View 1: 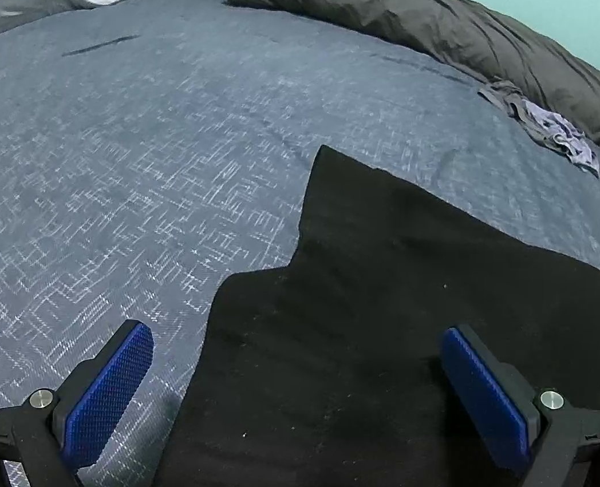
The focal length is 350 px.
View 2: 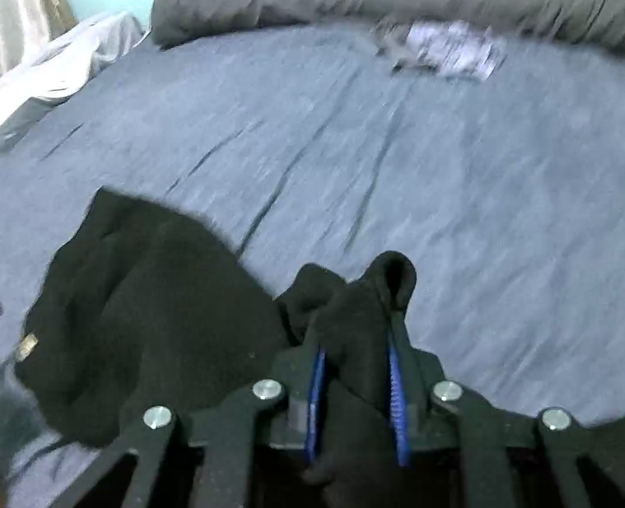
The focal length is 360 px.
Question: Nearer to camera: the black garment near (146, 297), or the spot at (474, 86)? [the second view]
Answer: The black garment near (146, 297)

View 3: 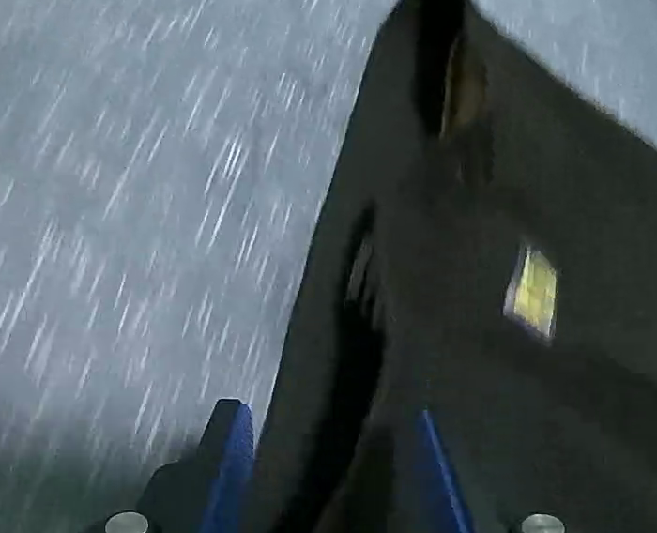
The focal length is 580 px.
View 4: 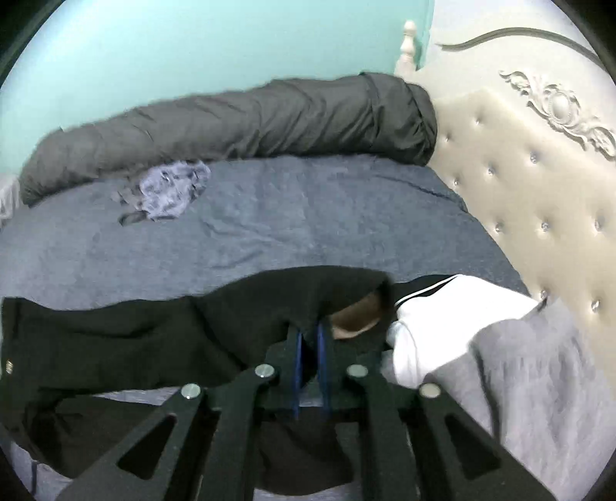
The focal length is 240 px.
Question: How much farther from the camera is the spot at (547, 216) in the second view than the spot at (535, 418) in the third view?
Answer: 0.126 meters

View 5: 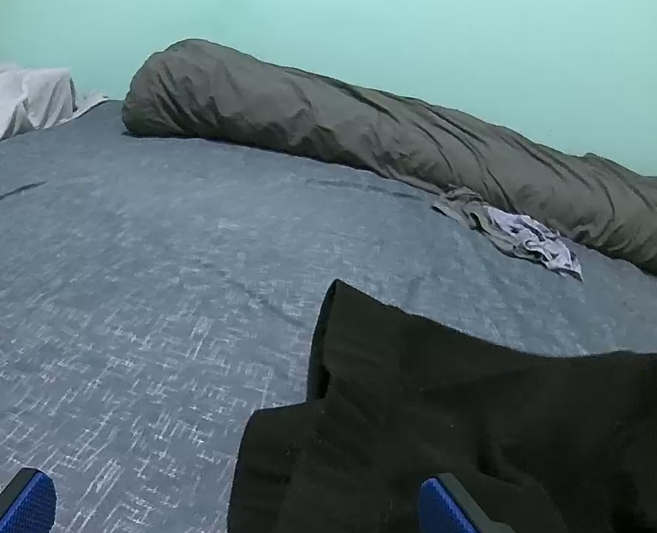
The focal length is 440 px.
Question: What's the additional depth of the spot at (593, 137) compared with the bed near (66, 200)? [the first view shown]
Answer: 0.453 meters

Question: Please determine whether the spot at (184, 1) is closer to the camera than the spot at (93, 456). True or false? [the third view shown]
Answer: False

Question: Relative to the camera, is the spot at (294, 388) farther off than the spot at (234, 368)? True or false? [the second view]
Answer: False

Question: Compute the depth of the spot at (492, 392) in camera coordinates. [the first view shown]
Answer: 0.077 meters

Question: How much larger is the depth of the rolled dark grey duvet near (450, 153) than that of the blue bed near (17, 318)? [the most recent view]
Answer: 0.696 meters

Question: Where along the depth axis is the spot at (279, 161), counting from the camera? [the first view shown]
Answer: 0.294 meters

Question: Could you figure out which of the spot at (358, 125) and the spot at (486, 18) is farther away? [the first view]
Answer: The spot at (486, 18)

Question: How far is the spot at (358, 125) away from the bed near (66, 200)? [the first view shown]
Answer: 0.305 meters

